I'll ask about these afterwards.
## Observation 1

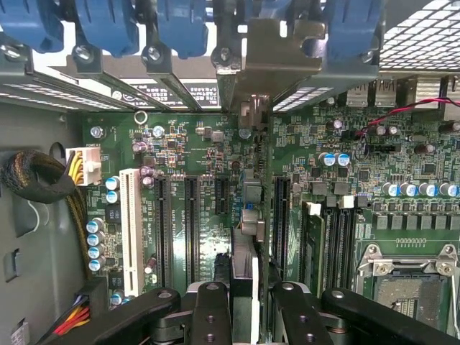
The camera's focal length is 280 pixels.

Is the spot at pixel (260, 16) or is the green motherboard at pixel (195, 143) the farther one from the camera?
green motherboard at pixel (195, 143)

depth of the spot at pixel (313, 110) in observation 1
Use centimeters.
19

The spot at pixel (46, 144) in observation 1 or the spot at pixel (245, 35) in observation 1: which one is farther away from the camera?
spot at pixel (46, 144) in observation 1

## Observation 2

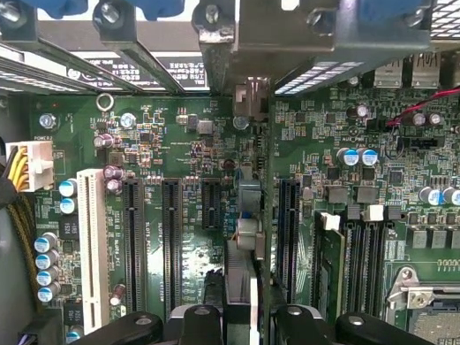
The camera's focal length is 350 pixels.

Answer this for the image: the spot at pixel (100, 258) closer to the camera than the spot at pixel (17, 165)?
No.

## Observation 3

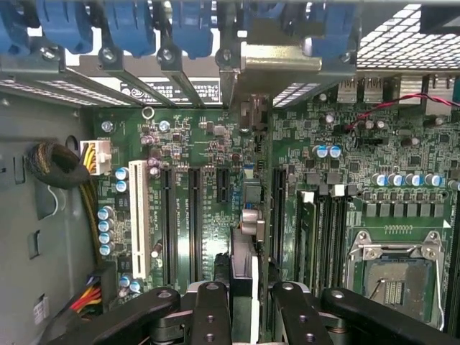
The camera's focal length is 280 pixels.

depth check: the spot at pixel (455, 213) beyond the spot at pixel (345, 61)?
Yes.

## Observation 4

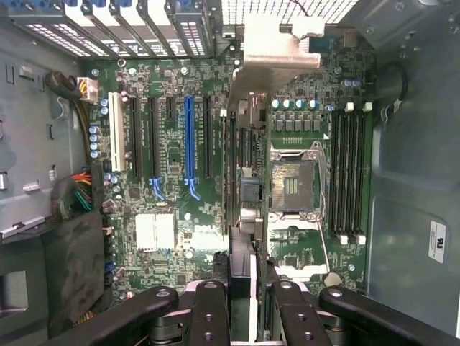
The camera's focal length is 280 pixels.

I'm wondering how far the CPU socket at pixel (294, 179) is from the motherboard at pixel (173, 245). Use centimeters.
16

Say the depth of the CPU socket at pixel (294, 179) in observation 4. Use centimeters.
32

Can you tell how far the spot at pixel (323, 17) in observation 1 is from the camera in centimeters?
7

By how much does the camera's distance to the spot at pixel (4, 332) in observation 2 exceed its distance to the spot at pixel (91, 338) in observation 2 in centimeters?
8

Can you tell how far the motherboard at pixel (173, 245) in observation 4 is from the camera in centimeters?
33

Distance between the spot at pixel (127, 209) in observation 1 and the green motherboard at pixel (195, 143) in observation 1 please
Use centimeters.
6

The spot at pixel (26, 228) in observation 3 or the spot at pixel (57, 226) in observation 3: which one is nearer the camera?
spot at pixel (26, 228) in observation 3

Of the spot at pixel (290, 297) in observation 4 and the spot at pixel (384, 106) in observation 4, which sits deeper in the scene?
spot at pixel (384, 106) in observation 4

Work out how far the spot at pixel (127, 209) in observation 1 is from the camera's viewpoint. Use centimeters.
18

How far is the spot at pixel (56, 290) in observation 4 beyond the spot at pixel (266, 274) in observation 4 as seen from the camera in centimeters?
11

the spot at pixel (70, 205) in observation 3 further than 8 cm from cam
Yes.

